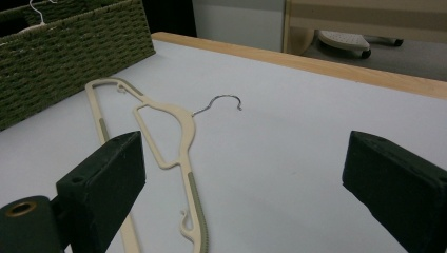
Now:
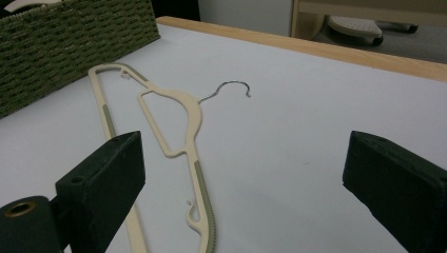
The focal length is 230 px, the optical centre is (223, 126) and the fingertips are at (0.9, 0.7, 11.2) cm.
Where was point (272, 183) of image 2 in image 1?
[264, 192]
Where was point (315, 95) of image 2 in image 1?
[303, 108]
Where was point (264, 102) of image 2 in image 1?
[254, 115]
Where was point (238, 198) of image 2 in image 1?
[230, 207]
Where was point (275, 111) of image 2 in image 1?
[265, 123]
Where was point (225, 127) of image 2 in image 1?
[217, 139]
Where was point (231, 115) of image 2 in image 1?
[223, 128]
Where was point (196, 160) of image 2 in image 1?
[190, 172]
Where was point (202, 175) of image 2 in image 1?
[196, 185]
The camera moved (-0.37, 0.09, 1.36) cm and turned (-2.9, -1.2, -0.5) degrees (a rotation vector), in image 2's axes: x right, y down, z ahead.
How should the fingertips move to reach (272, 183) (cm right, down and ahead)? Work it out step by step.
Match in image 1: (264, 192)
Lens distortion: small
With the camera's turn undone = (264, 192) rotated by (2.9, 1.2, 0.5) degrees = (268, 180)
Shift in x = 268 − 272 = -4 px, too small to triangulate
Depth ≈ 22.3 cm
Right of the camera = (x − centre x) × depth ÷ focal length = (272 − 223) × 22.3 ÷ 230 = 4.8 cm
Down from the camera = (y − centre y) × depth ÷ focal length = (183 − 126) × 22.3 ÷ 230 = 5.5 cm
From the fingertips = (right, down, depth) − fingertips = (4.8, 5.5, 22.3) − (0.9, 0.7, 11.2) = (3.9, 4.8, 11.1) cm
Between the fingers? no
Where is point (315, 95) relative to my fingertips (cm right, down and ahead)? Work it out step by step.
Match in image 1: (303, 108)
Lens distortion: small
With the camera's turn undone = (303, 108) rotated by (2.9, 1.2, 0.5) degrees = (309, 97)
Shift in x = 309 − 315 = -6 px, too small to triangulate
Depth ≈ 31.3 cm
Right of the camera ≈ 12.7 cm
Down from the camera ≈ -4.2 cm
From the fingertips = (right, down, depth) − fingertips = (12.7, -4.2, 31.3) − (0.9, 0.7, 11.2) = (11.8, -4.9, 20.1) cm
Between the fingers? no
